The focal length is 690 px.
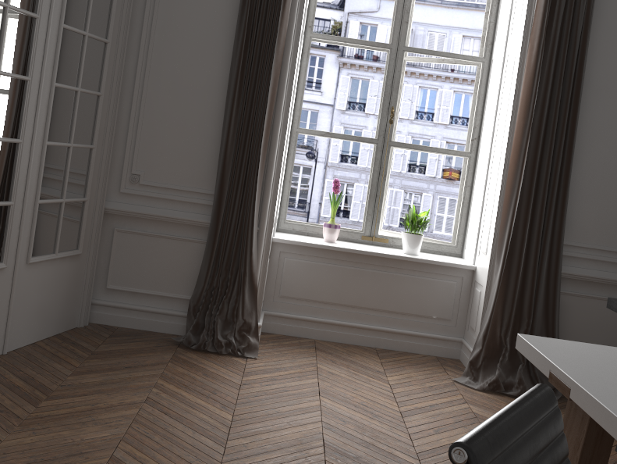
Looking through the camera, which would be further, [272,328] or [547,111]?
[272,328]

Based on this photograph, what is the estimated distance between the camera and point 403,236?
202 inches

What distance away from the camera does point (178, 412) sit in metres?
3.42

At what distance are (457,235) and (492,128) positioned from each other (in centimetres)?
89

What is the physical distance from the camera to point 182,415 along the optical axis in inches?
134

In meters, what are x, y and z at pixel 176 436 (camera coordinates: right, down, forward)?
(-0.59, 0.90, 3.17)

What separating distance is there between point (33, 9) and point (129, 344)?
2059mm

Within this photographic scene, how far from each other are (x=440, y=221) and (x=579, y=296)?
3.49 m

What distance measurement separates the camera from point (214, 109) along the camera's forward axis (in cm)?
455

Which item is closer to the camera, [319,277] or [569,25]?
[569,25]

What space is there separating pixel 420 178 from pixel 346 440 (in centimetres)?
515

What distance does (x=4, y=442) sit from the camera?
2.87 metres

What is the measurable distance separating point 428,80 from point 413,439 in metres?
5.36

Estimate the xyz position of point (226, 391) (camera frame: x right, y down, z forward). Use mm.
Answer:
(-439, 848, 3798)

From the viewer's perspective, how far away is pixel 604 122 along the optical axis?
4.60 metres

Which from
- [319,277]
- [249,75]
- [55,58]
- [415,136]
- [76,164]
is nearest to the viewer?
[55,58]

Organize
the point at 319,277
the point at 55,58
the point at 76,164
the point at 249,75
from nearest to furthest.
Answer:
1. the point at 55,58
2. the point at 76,164
3. the point at 249,75
4. the point at 319,277

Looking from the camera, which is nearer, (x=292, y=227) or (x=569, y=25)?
(x=569, y=25)

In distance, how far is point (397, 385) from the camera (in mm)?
4326

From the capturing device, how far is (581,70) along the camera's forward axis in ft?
14.5

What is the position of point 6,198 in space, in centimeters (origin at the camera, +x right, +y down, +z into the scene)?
(-159, -18, 362)

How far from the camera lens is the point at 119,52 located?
4.35 m

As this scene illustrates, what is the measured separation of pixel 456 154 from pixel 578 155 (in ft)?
3.07
